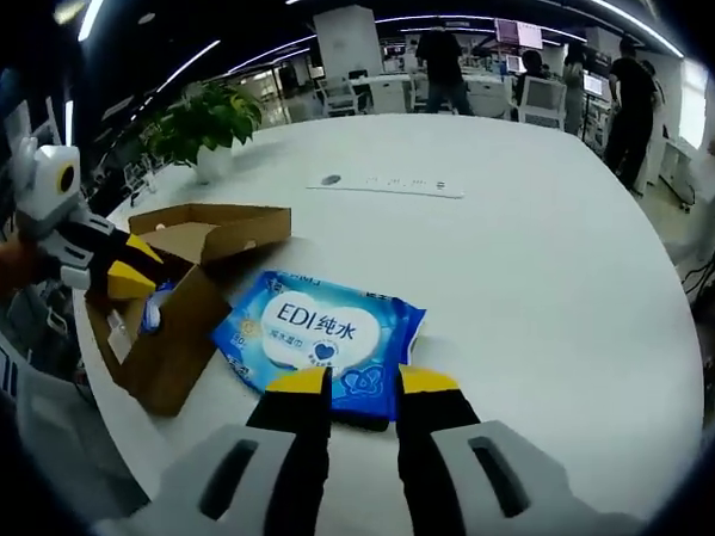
Compute the depth of the point at [390, 173] in camera coordinates. Reply in plain English.

Looking through the camera, the point at [390, 173] is about 0.456 m away.

Could you estimate how far the point at [474, 197] is from the camera? Reply in plain English.

The picture puts the point at [474, 197] at a depth of 0.359 m.

What's the camera depth reading for the point at [497, 160]? Reply in plain English.

The camera's distance to the point at [497, 160] comes out to 0.444 m.

Need to know if the point at [501, 259] is further from the camera than the point at [180, 380]. Reply YES or NO.

YES

